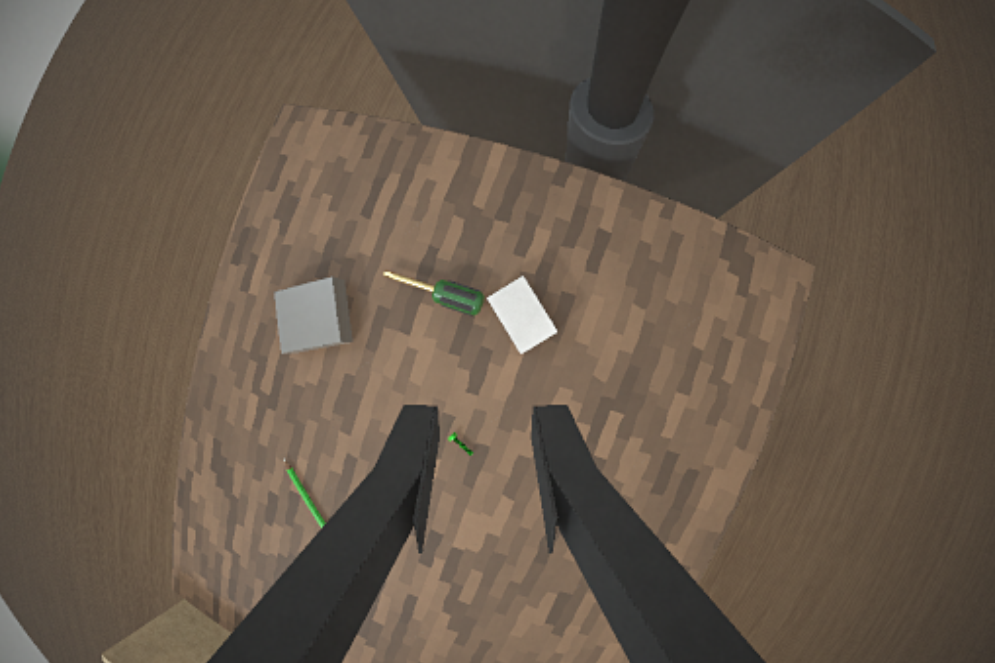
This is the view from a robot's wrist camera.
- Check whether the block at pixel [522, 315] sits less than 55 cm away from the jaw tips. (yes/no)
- Yes.
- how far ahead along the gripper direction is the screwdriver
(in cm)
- 30.0 cm.
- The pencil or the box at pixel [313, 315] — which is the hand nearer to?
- The box.
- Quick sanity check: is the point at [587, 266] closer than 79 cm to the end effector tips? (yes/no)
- Yes.
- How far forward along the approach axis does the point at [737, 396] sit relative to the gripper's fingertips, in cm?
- 24.9 cm.
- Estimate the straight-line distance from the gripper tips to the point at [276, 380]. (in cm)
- 42.5 cm.
